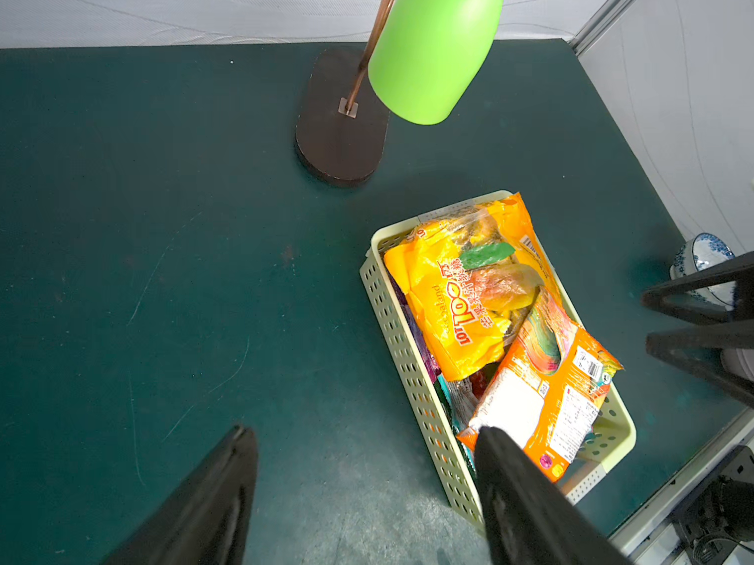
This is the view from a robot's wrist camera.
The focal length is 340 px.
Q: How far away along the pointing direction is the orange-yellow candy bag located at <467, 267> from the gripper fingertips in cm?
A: 22.3 cm
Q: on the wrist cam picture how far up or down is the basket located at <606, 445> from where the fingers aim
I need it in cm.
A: down: 23.9 cm
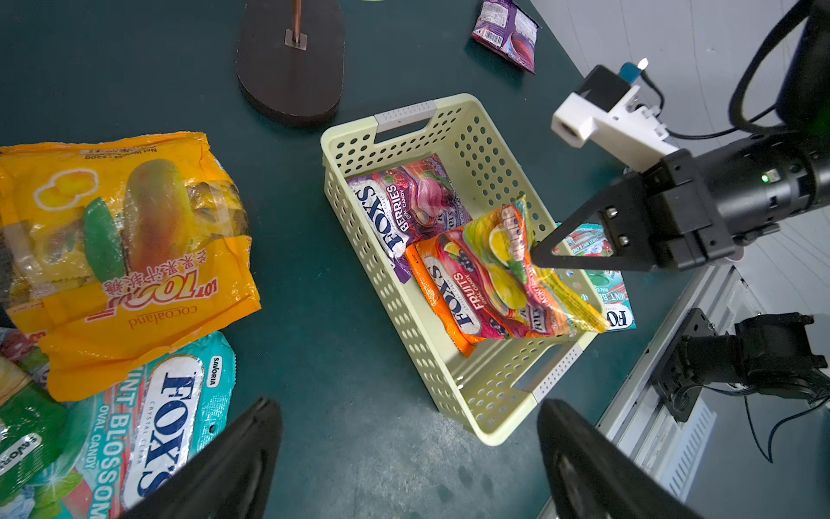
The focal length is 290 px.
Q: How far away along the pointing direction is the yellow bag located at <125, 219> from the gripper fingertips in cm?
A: 13.6 cm
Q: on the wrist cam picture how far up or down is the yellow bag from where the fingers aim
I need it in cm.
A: up: 1.2 cm
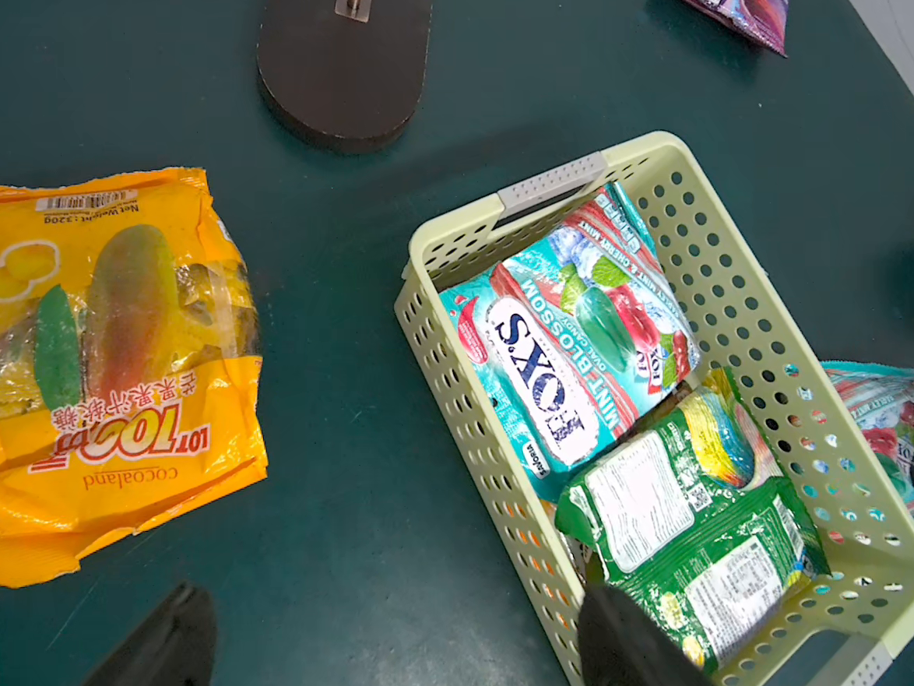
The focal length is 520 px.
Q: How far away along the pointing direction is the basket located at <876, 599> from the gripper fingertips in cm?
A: 13.3 cm
